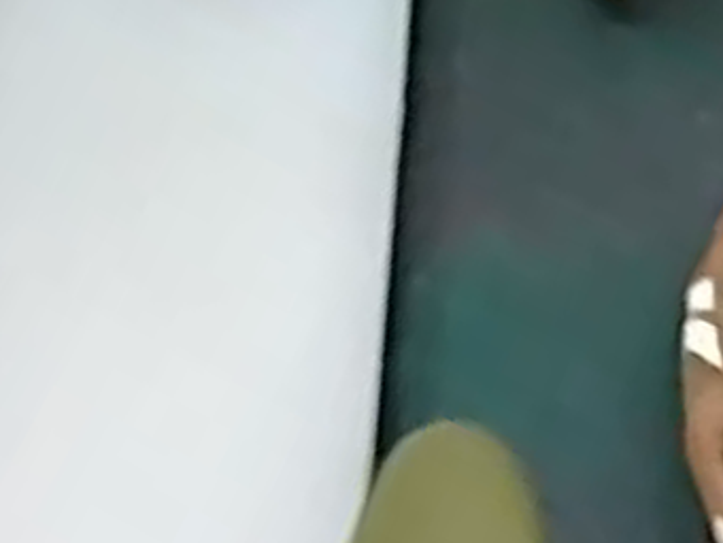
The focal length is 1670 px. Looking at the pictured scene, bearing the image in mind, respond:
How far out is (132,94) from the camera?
787 millimetres

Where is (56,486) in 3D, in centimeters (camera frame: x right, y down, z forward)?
(-12.2, 8.6, 67.2)

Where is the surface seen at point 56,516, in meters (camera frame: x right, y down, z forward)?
(-0.120, 0.096, 0.664)

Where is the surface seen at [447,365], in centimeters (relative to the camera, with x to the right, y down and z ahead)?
(3.8, 4.1, 73.0)

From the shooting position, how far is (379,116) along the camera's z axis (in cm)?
80.6

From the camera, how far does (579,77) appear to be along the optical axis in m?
0.834

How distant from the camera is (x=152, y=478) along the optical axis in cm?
67.7

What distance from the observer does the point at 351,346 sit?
28.67 inches

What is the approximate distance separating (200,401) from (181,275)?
65 mm

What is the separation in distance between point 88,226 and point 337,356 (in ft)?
0.418

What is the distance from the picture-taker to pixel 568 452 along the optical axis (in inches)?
27.45

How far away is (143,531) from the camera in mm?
663

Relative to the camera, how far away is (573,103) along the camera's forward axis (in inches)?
32.29

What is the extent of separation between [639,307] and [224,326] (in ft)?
0.600

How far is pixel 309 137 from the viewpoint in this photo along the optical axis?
793 mm
